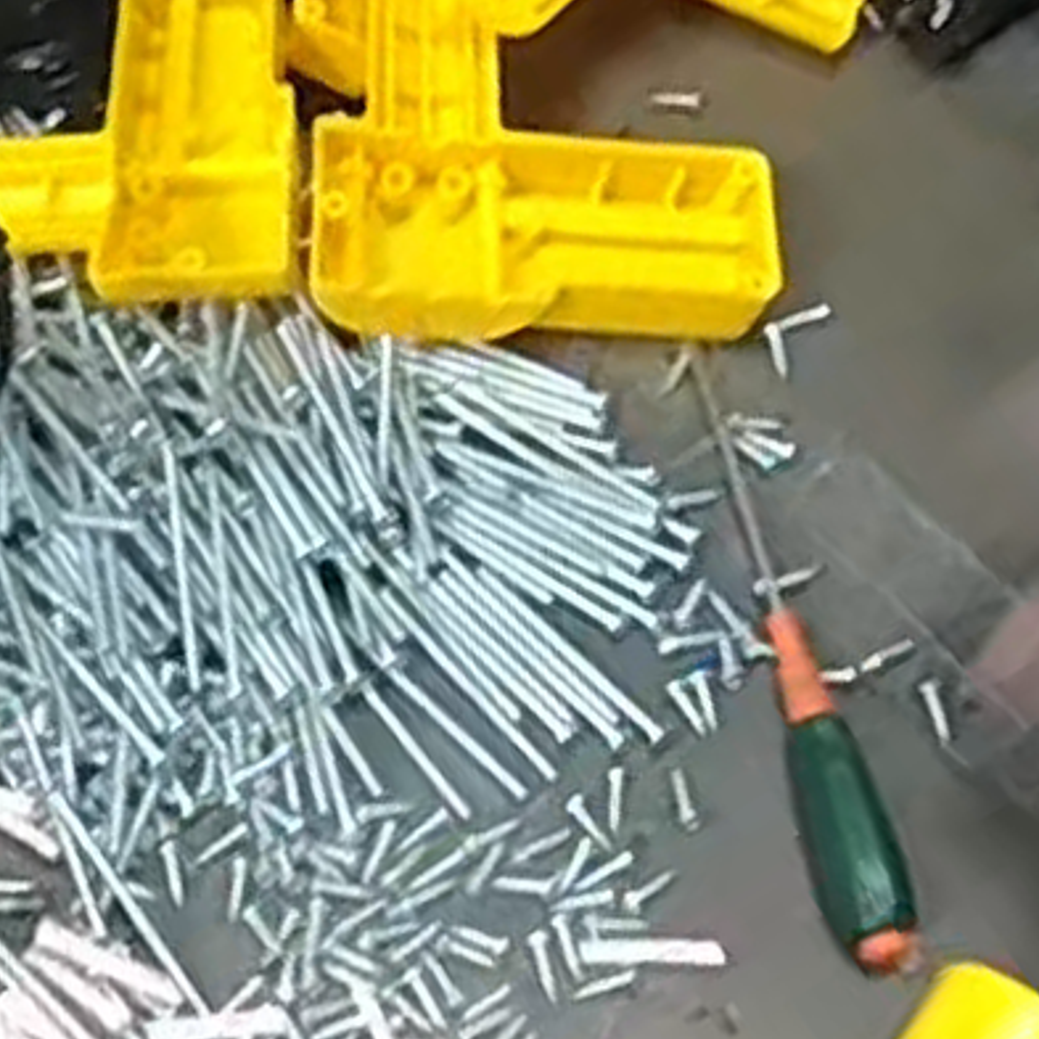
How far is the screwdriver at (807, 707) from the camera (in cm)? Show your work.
Edge pixels: (701, 357), (870, 972)
Actual size parallel to the image plane ~ 14.2 cm
Size in pixels = sqrt((870 - 701)**2 + (972 - 357)**2) = 638 px
Focal length ~ 1780 px
Distance from the camera = focal length * actual size / size in pixels = 1780 * 14.2 / 638 = 39.6 cm
